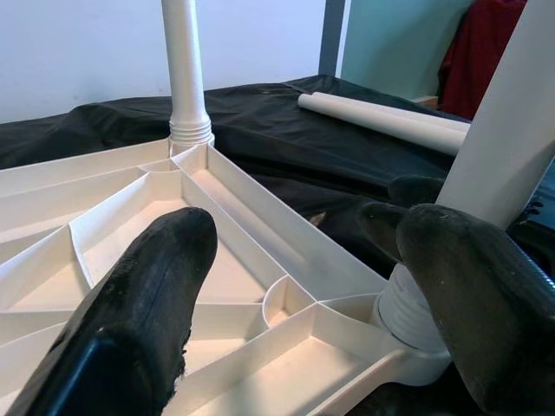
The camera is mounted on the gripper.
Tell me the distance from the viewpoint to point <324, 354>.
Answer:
It's 8 inches away.
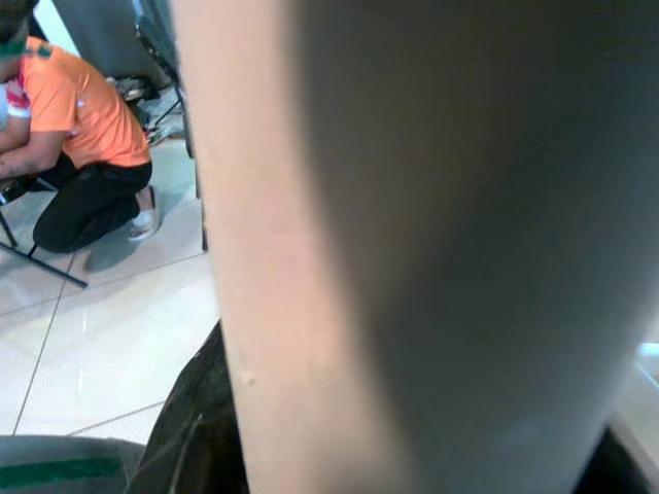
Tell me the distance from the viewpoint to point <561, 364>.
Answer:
It's 2 inches away.
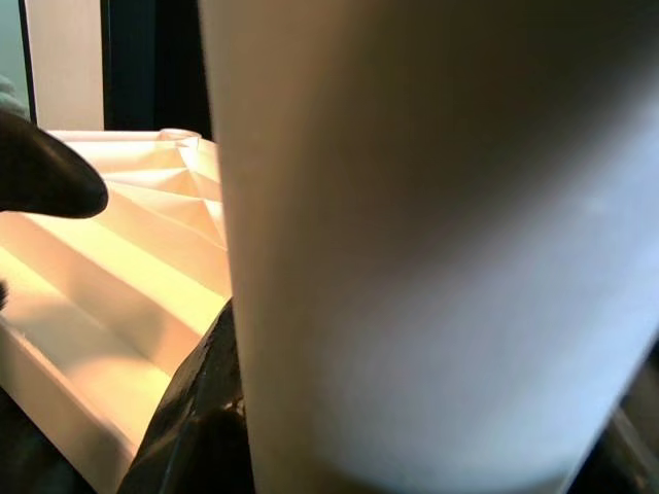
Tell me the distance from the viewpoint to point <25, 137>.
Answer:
It's 5 inches away.
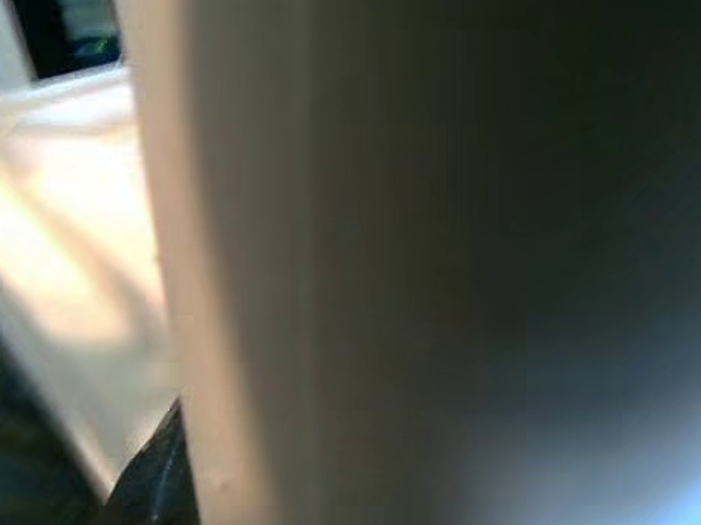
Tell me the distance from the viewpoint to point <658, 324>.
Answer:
It's 2 inches away.
